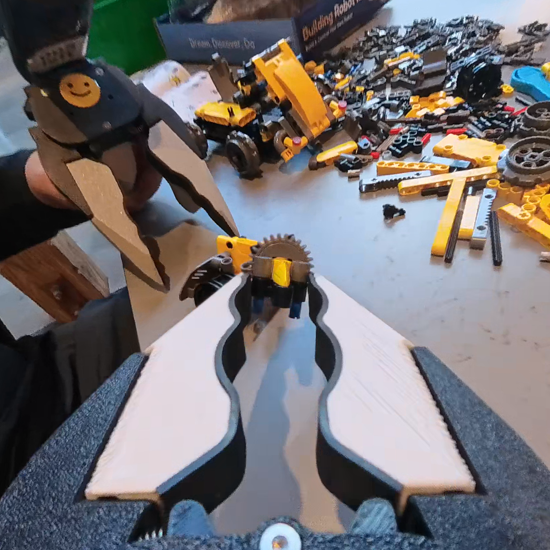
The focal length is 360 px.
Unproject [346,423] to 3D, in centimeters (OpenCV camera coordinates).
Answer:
(1.5, 3.1, 7.1)

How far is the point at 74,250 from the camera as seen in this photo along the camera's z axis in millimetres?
1289

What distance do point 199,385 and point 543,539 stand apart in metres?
0.069

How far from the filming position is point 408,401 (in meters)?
0.077

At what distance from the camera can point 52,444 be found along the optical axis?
0.068 metres

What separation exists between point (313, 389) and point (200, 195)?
0.561 ft

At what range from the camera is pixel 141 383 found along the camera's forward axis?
0.272 feet

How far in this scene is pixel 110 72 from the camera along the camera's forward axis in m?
0.284

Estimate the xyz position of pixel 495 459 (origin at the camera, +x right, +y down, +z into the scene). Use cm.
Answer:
(4.2, 3.5, 6.4)

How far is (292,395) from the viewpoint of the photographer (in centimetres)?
18.8

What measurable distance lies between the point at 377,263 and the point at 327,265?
3.3 centimetres

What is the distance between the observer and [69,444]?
0.223 ft

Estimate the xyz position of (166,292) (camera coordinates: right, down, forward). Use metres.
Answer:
(-0.080, 0.014, 0.274)

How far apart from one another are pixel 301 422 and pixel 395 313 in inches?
3.28

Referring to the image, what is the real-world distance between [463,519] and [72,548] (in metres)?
0.061

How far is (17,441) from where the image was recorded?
0.254m

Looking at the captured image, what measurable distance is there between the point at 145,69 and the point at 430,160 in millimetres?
642

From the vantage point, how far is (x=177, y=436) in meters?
0.069
